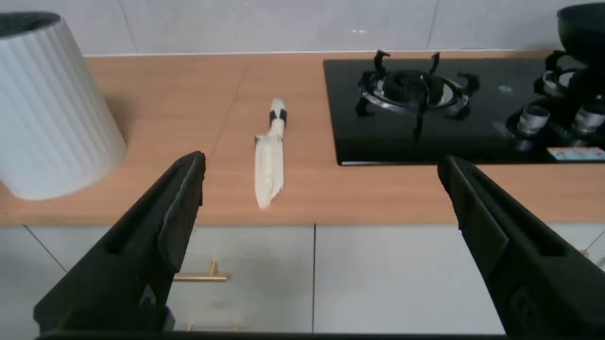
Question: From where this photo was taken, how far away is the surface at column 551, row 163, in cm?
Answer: 46.0 centimeters

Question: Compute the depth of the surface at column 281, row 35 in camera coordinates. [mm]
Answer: 866 millimeters

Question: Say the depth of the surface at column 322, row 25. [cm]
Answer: 85.2 centimeters

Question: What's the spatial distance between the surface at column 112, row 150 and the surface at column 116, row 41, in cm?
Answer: 57.8 centimeters

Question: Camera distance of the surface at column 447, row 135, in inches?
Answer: 20.3 inches

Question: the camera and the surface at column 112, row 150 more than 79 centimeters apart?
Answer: no

